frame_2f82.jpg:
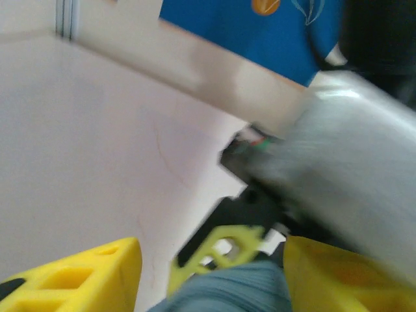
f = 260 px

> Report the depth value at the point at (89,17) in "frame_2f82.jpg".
0.669 metres
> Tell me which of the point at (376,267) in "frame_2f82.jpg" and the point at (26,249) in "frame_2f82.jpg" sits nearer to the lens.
The point at (376,267) in "frame_2f82.jpg"
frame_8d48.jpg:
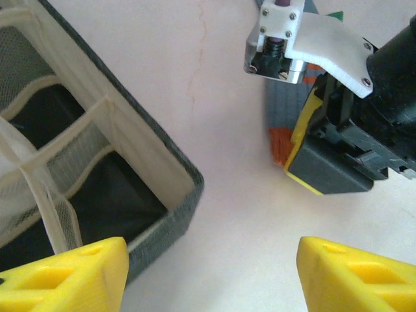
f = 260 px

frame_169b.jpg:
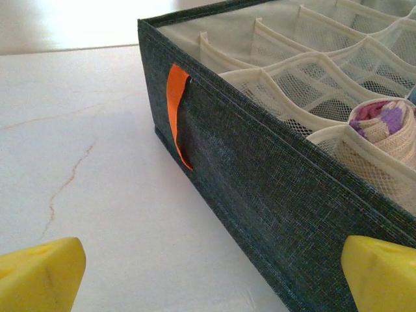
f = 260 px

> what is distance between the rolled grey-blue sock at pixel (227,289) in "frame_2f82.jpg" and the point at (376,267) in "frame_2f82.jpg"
0.045 metres
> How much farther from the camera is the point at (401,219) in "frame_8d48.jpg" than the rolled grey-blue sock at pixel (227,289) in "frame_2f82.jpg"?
0.156 metres
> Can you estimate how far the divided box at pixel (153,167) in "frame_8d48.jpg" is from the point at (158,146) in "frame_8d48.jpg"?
0.032 metres
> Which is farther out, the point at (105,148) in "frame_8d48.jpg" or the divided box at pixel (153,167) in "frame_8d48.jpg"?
The point at (105,148) in "frame_8d48.jpg"
